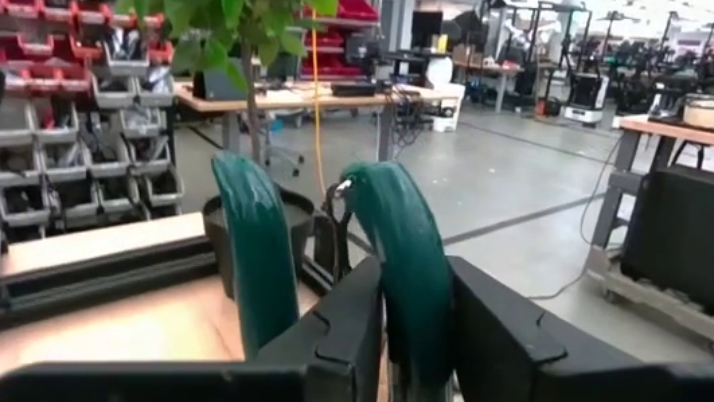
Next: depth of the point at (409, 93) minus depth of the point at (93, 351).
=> 2.41 m
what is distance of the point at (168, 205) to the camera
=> 2.09 m
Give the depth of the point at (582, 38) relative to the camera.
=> 5.44 m
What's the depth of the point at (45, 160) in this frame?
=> 1.78 m
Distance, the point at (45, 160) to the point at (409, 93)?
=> 1.98 m
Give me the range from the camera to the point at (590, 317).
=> 1.97 m
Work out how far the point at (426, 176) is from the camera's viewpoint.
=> 3.70 m
